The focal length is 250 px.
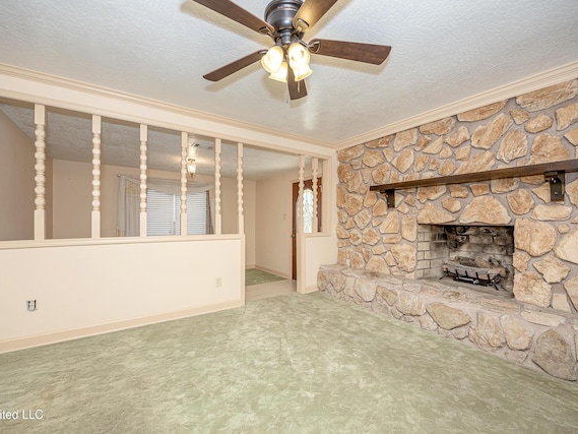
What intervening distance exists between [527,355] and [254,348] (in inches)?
86.0

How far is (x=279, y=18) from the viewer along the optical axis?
138 cm

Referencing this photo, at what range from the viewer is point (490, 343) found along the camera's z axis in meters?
2.25

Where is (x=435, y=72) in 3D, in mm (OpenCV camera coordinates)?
(1266, -1258, 2269)

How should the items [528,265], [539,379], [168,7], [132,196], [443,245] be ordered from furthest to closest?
[132,196] → [443,245] → [528,265] → [539,379] → [168,7]

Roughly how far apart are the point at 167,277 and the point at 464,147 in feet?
11.8

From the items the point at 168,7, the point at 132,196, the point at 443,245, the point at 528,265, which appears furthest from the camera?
the point at 132,196

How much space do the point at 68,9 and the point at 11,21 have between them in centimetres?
47

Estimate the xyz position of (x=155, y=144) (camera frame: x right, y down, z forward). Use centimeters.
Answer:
(-212, -114, 396)

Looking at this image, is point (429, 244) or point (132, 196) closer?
point (429, 244)

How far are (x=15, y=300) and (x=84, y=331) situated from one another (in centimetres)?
62

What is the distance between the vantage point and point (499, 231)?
297cm

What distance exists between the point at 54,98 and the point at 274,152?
2700 millimetres

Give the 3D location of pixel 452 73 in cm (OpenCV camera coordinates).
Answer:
(143, -126, 229)

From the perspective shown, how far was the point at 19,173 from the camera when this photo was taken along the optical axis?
3.30 meters

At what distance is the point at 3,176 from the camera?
113 inches

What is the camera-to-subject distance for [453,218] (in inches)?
115

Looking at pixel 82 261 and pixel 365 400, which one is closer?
pixel 365 400

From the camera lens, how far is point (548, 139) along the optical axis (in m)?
2.31

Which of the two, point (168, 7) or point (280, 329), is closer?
point (168, 7)

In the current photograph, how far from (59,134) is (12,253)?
2256 millimetres

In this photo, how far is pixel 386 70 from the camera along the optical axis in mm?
2213

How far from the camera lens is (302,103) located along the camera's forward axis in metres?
2.77
